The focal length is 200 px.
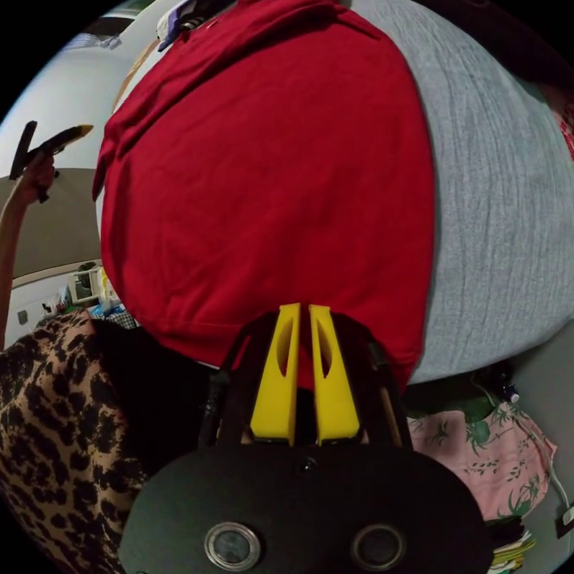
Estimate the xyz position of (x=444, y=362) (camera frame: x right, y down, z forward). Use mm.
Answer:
(132, 59, 126)

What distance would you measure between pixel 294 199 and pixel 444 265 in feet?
0.43

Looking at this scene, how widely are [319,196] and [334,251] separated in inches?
1.85

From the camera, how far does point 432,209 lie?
0.11m

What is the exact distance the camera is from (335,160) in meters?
0.14

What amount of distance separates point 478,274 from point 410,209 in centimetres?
7.4

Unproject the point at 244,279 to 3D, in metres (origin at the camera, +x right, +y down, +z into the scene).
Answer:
(-0.041, -0.008, 0.195)

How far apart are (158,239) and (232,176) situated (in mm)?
153

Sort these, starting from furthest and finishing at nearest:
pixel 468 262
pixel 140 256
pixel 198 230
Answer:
pixel 140 256, pixel 198 230, pixel 468 262

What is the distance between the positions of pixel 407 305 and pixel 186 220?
25.1 centimetres

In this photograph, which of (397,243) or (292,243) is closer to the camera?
(397,243)

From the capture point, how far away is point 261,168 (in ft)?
0.57

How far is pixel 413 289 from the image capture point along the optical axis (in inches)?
4.94

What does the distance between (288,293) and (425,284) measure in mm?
111

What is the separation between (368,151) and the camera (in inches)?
5.13

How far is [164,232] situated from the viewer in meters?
0.25

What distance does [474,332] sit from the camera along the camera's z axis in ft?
0.37

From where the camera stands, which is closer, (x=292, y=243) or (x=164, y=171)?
(x=292, y=243)

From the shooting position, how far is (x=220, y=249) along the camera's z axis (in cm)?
20.7

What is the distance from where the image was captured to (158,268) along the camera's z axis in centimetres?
26.6

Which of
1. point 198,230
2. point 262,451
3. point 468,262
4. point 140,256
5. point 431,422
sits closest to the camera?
point 262,451

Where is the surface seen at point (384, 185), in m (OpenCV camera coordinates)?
(0.069, -0.077, 0.129)
